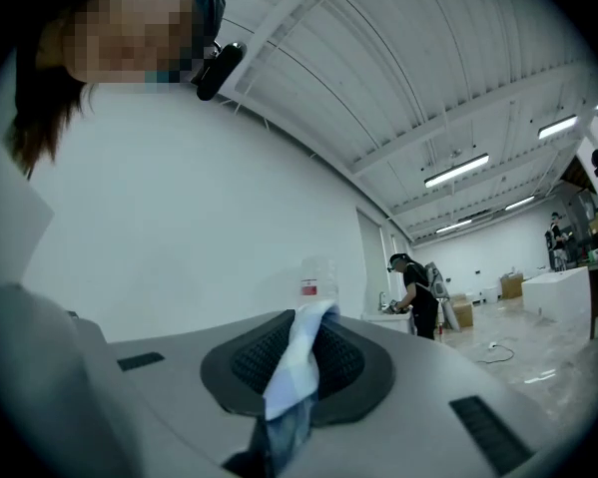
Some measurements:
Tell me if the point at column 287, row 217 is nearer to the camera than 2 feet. no
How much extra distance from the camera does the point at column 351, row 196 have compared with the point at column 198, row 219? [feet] 4.9 feet
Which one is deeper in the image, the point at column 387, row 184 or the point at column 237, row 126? the point at column 387, row 184
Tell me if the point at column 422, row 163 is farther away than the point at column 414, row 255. no
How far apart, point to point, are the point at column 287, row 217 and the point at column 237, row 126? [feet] 3.2 feet
